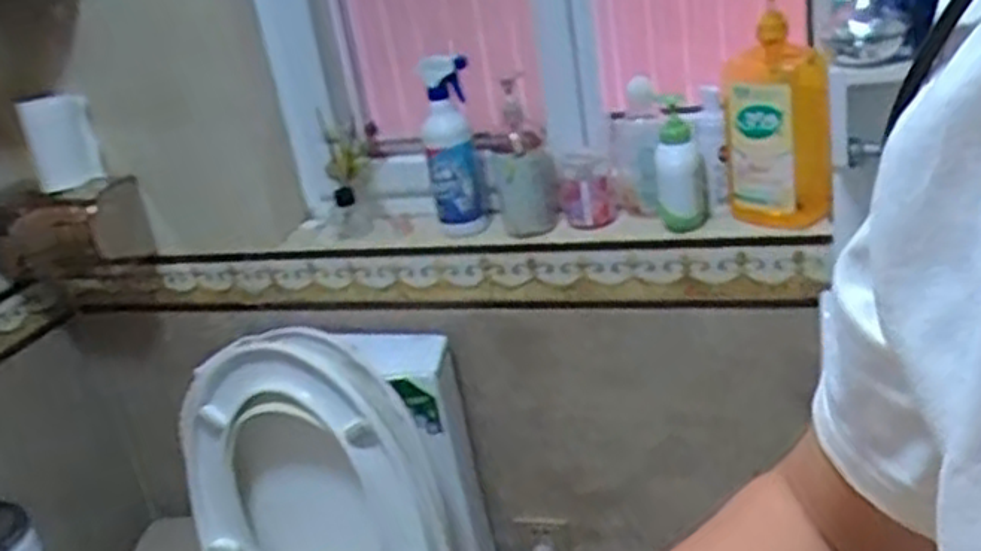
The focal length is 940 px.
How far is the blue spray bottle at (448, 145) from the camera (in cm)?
124.1
